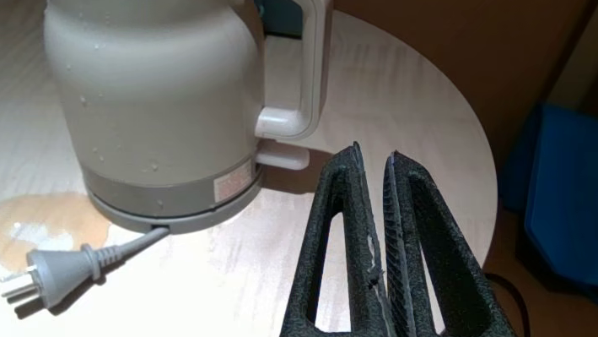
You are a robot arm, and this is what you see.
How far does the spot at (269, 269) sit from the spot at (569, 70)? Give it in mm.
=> 607 mm
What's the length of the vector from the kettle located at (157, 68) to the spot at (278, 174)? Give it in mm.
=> 162 mm
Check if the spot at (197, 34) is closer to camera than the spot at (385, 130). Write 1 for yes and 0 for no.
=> 1
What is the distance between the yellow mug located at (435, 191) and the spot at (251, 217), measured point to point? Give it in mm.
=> not in view
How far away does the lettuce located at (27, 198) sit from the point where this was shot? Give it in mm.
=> not in this picture
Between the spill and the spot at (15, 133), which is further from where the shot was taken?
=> the spot at (15, 133)
